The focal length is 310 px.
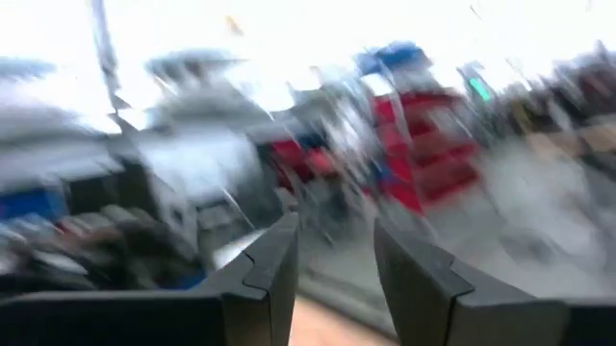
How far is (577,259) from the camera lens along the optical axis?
200.8cm

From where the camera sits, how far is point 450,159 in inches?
127.19

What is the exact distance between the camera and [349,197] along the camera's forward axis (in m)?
4.158

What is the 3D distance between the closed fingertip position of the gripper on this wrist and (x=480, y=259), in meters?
2.710

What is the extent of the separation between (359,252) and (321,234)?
835 mm

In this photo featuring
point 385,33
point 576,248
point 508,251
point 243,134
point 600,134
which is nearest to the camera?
point 600,134

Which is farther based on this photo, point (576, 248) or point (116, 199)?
point (116, 199)

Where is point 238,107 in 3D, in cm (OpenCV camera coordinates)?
(-96.1, -92.2, 421.4)

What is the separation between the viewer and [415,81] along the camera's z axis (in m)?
3.173

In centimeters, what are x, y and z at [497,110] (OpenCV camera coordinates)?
(216.5, -75.1, 356.0)

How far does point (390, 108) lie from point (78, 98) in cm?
347.2

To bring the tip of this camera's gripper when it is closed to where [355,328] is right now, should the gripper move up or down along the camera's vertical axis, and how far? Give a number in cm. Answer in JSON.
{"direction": "down", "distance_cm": 25.0}

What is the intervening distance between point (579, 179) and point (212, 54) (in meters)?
4.734

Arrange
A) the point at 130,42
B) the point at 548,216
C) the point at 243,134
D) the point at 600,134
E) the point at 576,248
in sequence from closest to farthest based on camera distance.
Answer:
the point at 600,134, the point at 576,248, the point at 548,216, the point at 130,42, the point at 243,134

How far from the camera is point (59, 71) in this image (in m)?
3.315

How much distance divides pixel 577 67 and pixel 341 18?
2.572 m

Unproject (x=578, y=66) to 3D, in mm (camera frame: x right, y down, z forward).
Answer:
(2803, -1128, 3205)

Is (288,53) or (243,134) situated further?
(243,134)

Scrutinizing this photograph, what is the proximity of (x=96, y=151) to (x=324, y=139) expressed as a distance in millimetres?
2851

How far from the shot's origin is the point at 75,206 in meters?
3.386

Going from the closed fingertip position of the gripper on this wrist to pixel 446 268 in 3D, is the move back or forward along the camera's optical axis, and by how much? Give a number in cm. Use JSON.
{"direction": "back", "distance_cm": 4.0}

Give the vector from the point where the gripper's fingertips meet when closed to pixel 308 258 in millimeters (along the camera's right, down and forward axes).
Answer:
(-19, 950, 3523)

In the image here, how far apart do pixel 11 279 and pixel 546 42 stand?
4483 mm

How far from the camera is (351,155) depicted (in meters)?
3.689

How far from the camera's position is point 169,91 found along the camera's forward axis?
13.072ft

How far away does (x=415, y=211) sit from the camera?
320.3 cm
